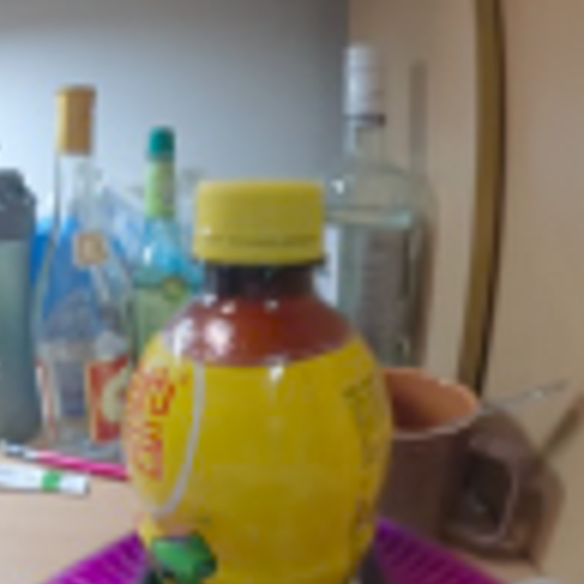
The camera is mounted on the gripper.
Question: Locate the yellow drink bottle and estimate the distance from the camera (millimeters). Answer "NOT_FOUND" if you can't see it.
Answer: (x=255, y=460), 89 millimeters

